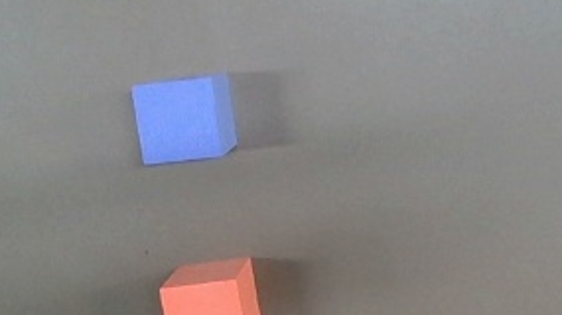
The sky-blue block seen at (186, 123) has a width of 7.1 cm.
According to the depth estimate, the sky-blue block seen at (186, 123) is 56.3 cm from the camera.
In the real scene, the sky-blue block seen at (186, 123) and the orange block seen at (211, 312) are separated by 15.0 cm, point to point.
